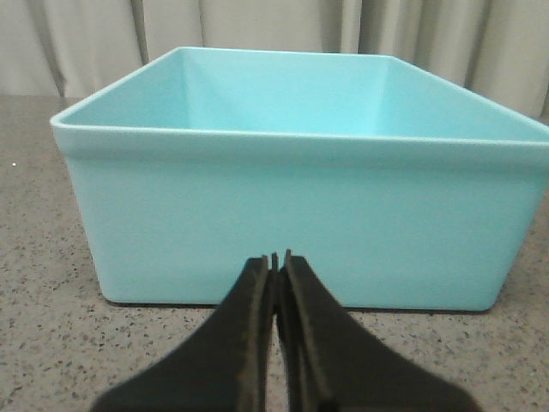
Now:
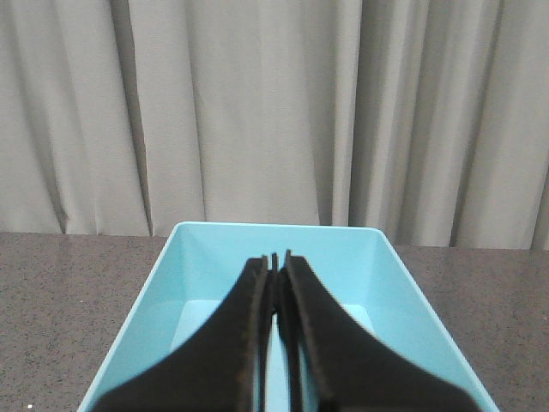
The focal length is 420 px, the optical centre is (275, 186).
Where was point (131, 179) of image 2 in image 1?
[128, 34]
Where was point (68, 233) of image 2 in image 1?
[66, 96]
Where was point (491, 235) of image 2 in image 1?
[503, 101]
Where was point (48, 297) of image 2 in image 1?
[48, 133]
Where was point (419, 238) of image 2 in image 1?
hidden
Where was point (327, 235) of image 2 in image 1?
[335, 63]
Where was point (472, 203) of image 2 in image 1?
[484, 68]
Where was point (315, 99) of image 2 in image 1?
out of view
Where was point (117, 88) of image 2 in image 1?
out of view
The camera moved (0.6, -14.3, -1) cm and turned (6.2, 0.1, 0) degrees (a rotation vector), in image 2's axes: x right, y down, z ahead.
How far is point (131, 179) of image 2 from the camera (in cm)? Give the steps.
Same point in image 1: (128, 34)
Lens distortion: small
Corrected for the turn = (128, 34) rotated by (-6.2, -0.1, 0) degrees = (132, 84)
Disparity in y = 84 - 179 = -95 px
Pixels from centre = 84 - 186 = -102 px
Depth = (focal length * move down - pixels from centre * move ahead) / disparity = (420 * (-14.3) - (-102) * (-1)) / (-95) = (-6006 - 102) / (-95) = -6108 / (-95) = 64.3 cm
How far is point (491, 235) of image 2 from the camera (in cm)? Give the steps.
Same point in image 1: (503, 101)
Lens distortion: small
Corrected for the turn = (503, 101) rotated by (-6.2, -0.1, 0) degrees = (498, 148)
Disparity in y = 148 - 235 = -87 px
Pixels from centre = 148 - 186 = -38 px
Depth = (focal length * move down - pixels from centre * move ahead) / disparity = (420 * (-14.3) - (-38) * (-1)) / (-87) = (-6006 - 38) / (-87) = -6044 / (-87) = 69.5 cm
